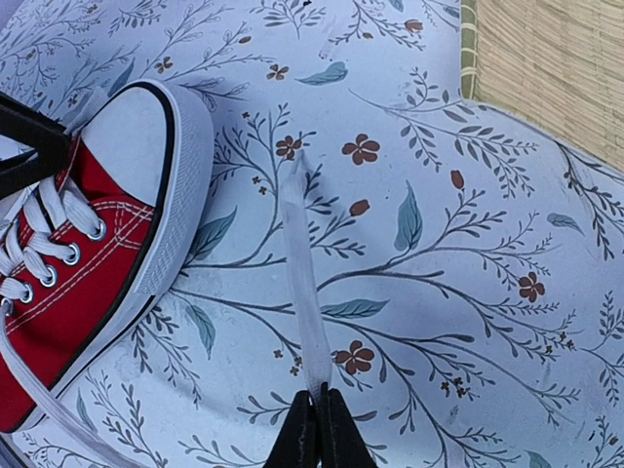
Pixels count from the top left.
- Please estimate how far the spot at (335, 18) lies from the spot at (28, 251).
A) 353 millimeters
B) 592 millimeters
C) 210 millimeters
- C
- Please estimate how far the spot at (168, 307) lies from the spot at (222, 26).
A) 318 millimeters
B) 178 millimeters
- B
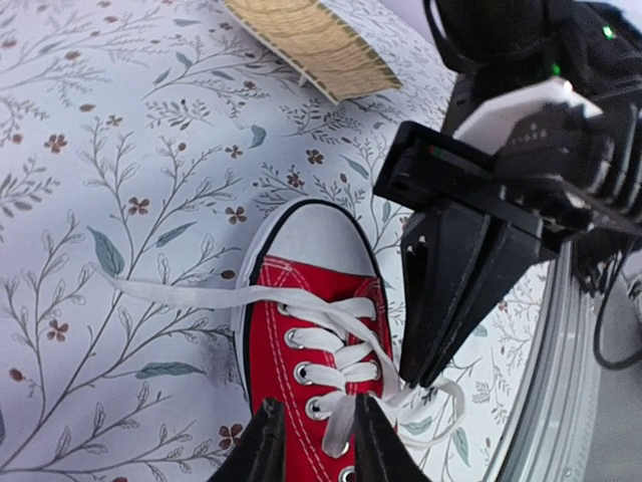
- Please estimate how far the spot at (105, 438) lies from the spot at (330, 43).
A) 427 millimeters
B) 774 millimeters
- A
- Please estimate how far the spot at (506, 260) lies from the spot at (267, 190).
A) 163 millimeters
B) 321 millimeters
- A
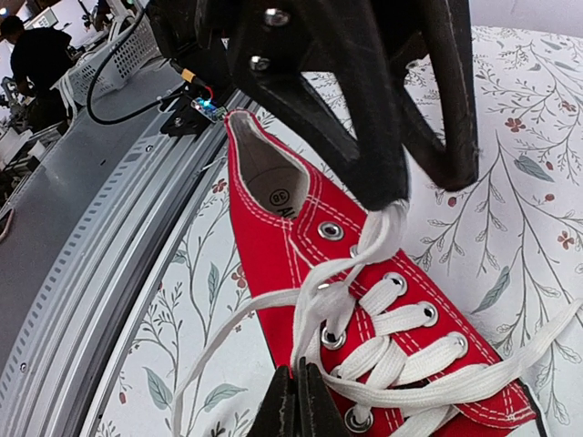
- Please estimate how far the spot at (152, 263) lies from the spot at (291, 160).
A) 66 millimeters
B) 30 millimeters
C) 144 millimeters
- C
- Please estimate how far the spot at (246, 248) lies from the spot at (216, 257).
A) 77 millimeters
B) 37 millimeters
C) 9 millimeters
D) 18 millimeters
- A
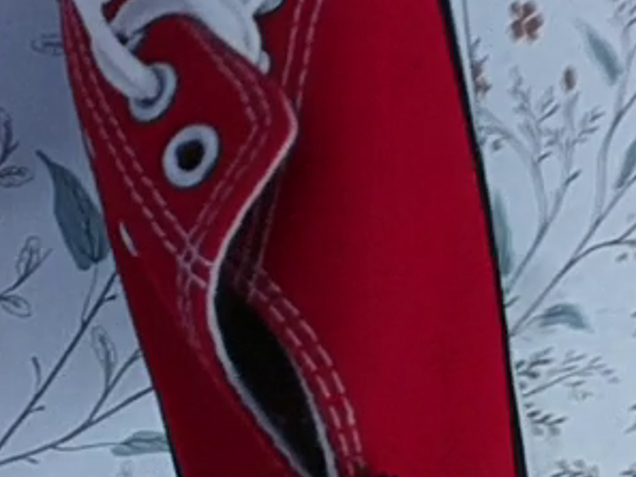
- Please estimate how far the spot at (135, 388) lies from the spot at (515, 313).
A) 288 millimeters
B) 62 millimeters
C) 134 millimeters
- C
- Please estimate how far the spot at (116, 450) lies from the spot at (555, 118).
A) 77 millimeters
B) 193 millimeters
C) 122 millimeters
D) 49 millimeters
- B
